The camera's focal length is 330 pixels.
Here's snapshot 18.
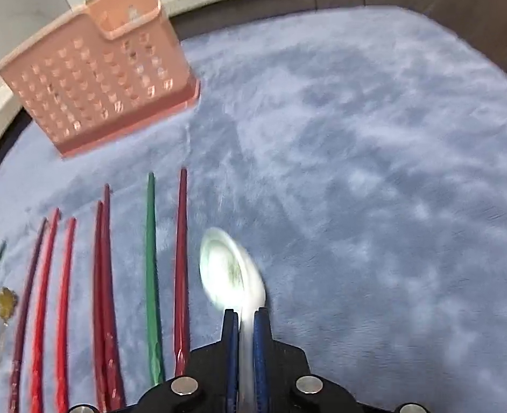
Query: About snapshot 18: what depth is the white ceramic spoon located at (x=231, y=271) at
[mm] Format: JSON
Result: {"estimate_mm": 166}
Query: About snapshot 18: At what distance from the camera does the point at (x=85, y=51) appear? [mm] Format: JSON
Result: {"estimate_mm": 261}
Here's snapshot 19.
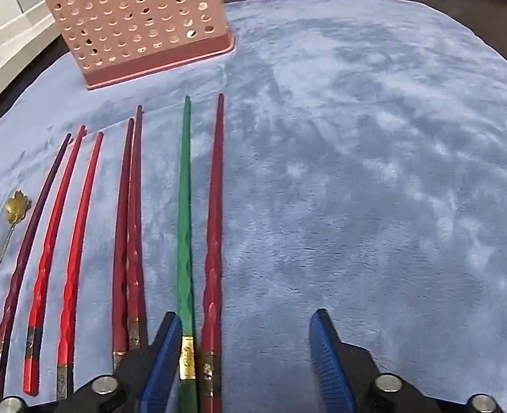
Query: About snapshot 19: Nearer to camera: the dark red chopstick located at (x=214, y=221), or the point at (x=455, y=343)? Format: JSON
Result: {"estimate": "point at (x=455, y=343)"}
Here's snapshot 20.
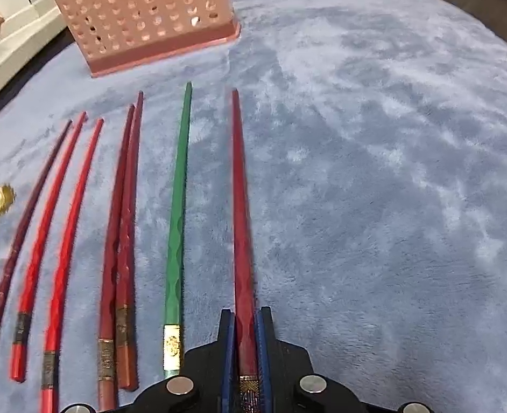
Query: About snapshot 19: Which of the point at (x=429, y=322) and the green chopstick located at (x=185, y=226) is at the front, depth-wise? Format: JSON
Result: {"estimate": "point at (x=429, y=322)"}
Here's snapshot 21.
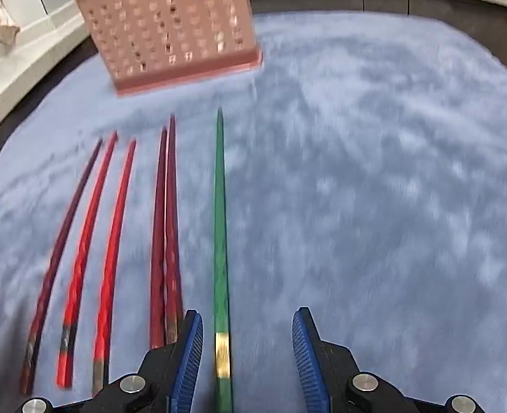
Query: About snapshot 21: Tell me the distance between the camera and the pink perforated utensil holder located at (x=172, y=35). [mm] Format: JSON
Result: {"estimate_mm": 321}
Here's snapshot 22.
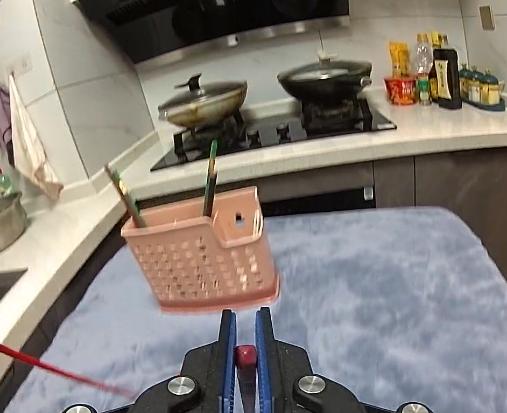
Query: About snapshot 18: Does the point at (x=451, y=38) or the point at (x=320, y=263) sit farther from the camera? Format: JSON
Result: {"estimate": "point at (x=451, y=38)"}
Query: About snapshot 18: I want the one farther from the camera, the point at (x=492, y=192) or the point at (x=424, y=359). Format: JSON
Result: {"estimate": "point at (x=492, y=192)"}
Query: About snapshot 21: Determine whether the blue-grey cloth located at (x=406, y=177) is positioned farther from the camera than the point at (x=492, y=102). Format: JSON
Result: {"estimate": false}
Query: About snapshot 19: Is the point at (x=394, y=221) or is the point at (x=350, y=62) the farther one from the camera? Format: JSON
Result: {"estimate": "point at (x=350, y=62)"}
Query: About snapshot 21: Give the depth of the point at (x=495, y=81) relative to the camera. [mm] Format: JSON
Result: {"estimate_mm": 272}
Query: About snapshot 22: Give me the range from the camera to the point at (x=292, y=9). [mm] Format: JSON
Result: {"estimate_mm": 1084}
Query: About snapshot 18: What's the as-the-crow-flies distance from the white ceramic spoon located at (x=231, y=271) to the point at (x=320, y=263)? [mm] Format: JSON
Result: {"estimate_mm": 47}
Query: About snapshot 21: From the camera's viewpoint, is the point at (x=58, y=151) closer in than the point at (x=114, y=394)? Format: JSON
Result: {"estimate": false}
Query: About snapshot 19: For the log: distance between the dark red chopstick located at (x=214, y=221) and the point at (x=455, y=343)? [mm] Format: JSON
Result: {"estimate_mm": 135}
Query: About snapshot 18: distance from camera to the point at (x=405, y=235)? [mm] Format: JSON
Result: {"estimate_mm": 167}
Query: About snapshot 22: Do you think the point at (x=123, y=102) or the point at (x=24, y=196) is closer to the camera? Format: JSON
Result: {"estimate": "point at (x=24, y=196)"}
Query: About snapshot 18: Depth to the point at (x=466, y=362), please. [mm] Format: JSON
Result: {"estimate_mm": 116}
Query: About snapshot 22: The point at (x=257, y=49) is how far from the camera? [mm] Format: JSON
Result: {"estimate_mm": 1264}
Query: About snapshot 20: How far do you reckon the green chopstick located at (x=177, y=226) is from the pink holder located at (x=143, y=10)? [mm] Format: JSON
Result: {"estimate_mm": 258}
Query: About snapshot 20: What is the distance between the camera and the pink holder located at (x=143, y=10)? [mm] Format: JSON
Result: {"estimate_mm": 291}
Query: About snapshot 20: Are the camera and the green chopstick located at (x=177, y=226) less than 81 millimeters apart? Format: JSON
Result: {"estimate": false}
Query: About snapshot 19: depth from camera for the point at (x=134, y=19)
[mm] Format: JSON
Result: {"estimate_mm": 294}
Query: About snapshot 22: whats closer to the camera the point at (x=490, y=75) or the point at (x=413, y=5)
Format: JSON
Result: {"estimate": "point at (x=490, y=75)"}
